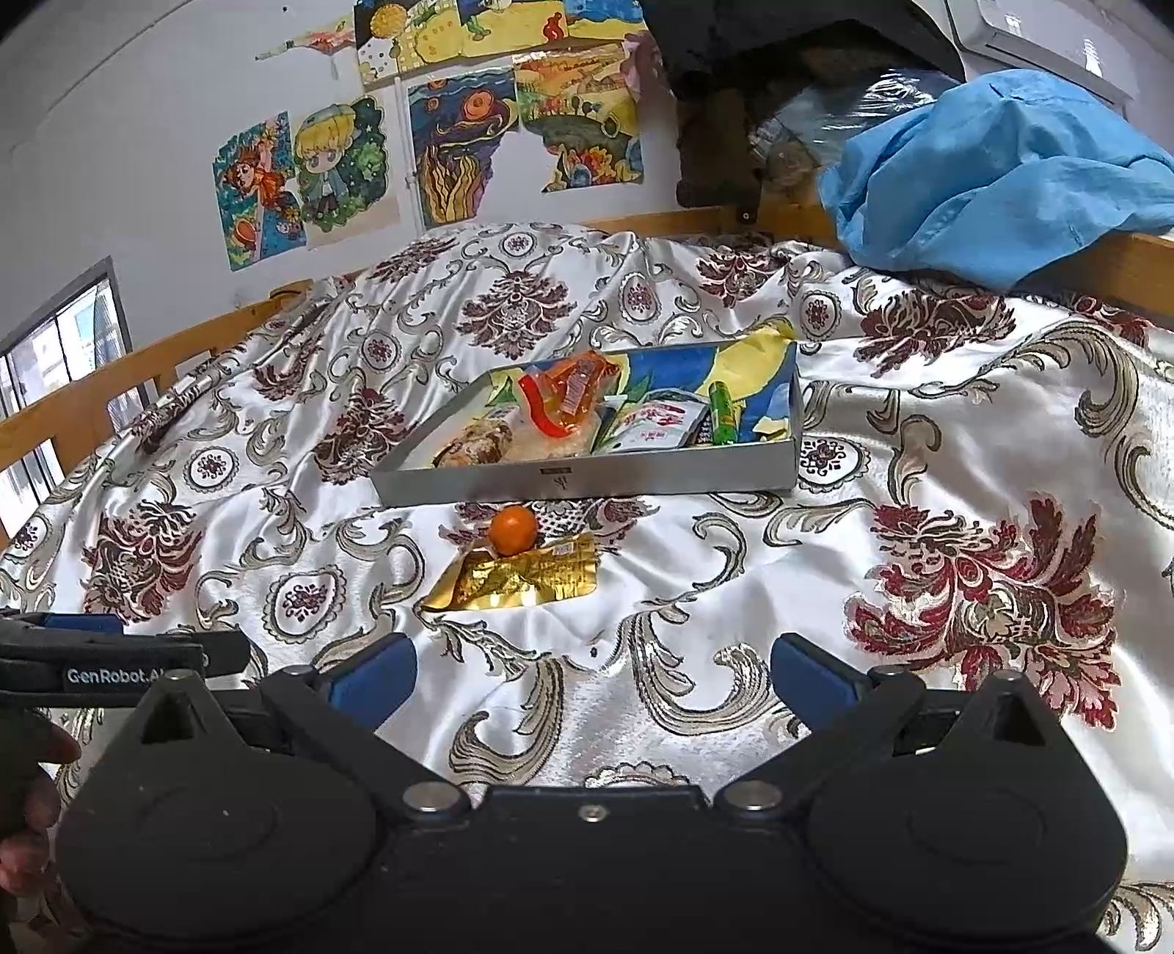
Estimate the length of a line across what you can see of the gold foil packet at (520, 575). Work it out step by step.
Real span: about 10.1 cm
Endpoints: (439, 588), (598, 564)
Span in the image = sqrt((598 - 439)^2 + (588 - 564)^2) = 161 px
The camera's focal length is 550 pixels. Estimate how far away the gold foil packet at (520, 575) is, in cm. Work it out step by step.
Depth = focal length * real span / span in the image = 550 * 10.1 / 161 = 34.5 cm
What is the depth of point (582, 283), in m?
0.753
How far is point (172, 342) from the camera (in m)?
0.715
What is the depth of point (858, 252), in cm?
55.1
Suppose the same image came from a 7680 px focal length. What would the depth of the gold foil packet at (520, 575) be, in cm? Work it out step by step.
Depth = focal length * real span / span in the image = 7680 * 10.1 / 161 = 481.8 cm
